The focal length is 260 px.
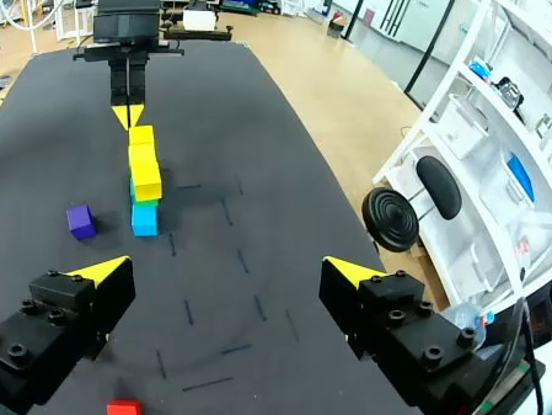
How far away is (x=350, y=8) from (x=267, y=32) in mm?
1962

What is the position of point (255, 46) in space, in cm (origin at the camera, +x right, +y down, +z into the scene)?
(-17.8, -171.8, 240.0)

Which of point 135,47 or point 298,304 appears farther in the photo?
point 298,304

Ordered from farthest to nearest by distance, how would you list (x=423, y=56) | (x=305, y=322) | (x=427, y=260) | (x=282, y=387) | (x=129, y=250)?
(x=423, y=56) > (x=427, y=260) > (x=305, y=322) > (x=129, y=250) > (x=282, y=387)

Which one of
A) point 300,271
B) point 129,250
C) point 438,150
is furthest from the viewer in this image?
point 438,150

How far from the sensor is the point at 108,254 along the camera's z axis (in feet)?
0.890

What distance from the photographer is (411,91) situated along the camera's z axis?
3.025m

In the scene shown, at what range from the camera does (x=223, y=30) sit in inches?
97.69

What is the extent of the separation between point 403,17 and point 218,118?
156.45 inches

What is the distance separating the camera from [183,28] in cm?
205.3

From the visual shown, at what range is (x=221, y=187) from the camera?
1.256 ft

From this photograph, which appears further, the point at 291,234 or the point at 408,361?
the point at 291,234

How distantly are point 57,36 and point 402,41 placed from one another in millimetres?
4561

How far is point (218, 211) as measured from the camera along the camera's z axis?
359 millimetres

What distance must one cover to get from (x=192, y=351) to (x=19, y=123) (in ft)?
1.677

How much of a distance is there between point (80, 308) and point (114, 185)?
32.1 cm

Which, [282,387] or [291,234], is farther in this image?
[291,234]

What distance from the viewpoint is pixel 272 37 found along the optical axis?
269.5 cm

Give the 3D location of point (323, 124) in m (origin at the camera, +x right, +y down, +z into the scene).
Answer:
(0.378, -0.615, 1.895)

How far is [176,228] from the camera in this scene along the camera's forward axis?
0.324 metres

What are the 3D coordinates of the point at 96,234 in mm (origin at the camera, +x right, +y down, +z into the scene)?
(-226, 43, 276)

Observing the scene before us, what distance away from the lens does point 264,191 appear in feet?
1.324

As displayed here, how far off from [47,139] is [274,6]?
4.398 meters
